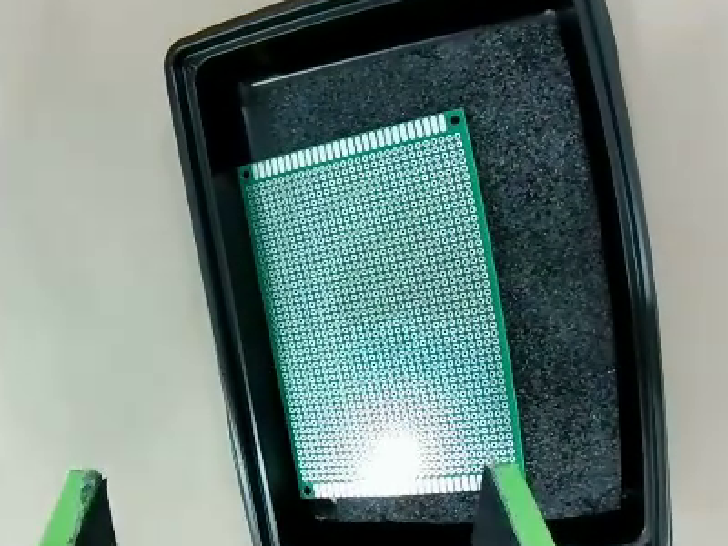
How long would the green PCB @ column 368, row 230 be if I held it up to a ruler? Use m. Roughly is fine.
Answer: Around 0.12m, longest side.
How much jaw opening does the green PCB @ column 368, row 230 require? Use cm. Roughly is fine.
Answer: 8cm
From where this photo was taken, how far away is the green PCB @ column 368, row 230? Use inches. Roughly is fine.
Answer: Depth: 8in.
